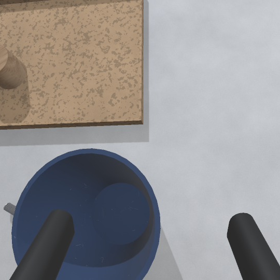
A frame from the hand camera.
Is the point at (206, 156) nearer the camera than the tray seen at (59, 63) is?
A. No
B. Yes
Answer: B
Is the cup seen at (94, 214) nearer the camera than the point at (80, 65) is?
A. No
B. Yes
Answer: B
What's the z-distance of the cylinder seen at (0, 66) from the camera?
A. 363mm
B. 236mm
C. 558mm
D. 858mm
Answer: B
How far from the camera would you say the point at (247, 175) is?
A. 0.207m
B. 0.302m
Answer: A
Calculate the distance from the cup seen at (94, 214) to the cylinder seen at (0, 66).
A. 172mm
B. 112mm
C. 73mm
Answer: A
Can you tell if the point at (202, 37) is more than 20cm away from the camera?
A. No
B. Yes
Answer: B
